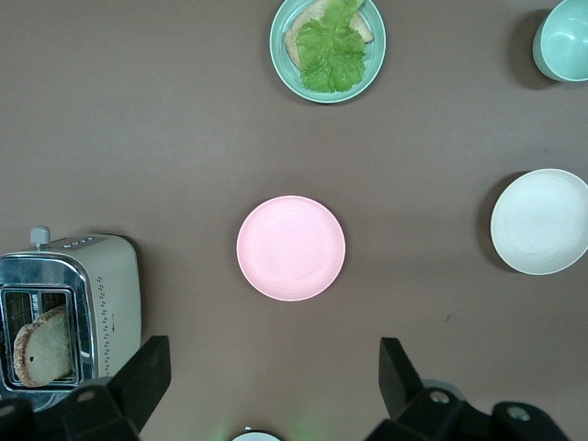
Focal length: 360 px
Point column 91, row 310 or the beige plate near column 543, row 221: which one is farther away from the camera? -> beige plate near column 543, row 221
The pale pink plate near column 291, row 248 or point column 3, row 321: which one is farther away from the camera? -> pale pink plate near column 291, row 248
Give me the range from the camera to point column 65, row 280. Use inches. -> 19.6
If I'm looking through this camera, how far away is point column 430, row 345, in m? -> 0.705
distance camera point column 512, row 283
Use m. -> 0.685
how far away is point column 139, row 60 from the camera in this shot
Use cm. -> 61.8
